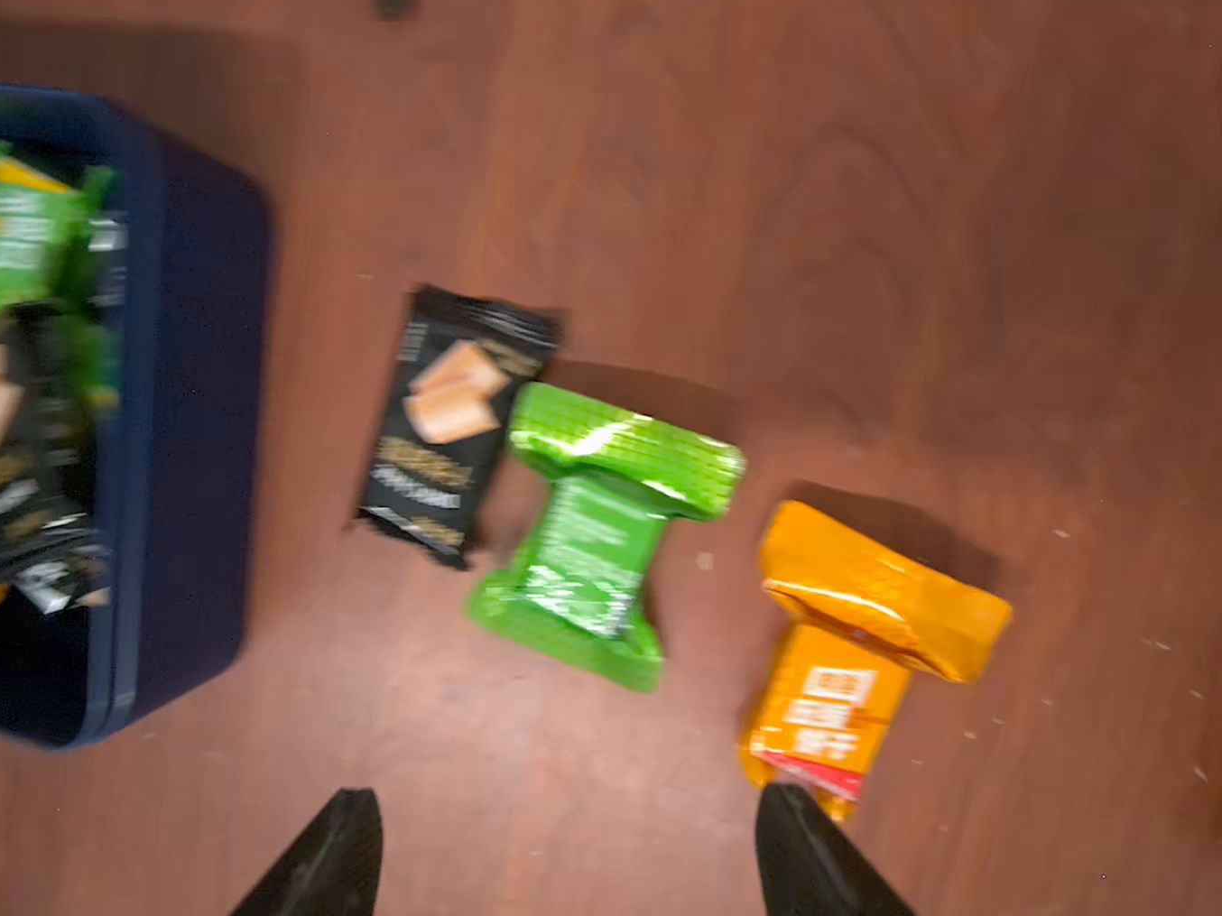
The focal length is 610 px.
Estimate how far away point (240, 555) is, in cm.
22.8
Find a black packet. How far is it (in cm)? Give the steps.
Pixel: (477, 345)
Edge pixels: (397, 537), (492, 300)
Apparent size = sqrt((492 - 397)^2 + (537 - 300)^2) = 255 px
True size ≈ 7.9 cm
Depth = focal length * true size / apparent size = 610 * 7.9 / 255 = 18.9 cm
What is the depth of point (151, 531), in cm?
19.6
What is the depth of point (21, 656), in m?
0.24
